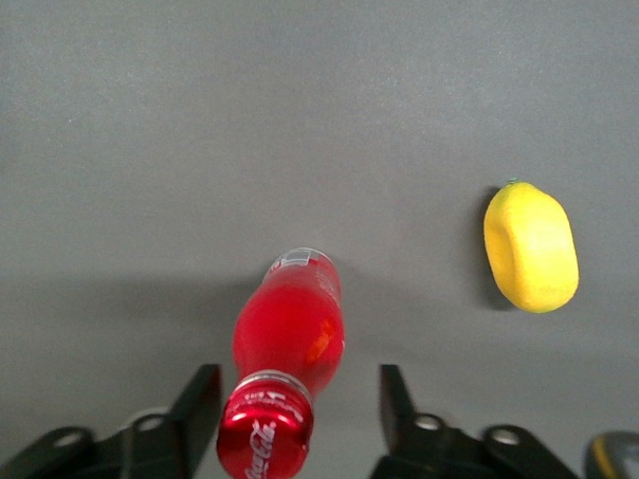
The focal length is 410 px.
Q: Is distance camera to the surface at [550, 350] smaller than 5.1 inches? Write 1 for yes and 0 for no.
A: 0
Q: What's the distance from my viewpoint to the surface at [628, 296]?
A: 11.8 inches.
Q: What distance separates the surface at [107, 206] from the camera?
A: 11.3 inches.
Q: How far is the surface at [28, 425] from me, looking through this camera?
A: 12.2 inches.
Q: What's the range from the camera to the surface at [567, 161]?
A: 11.2 inches.
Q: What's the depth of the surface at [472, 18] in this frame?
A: 10.7 inches.
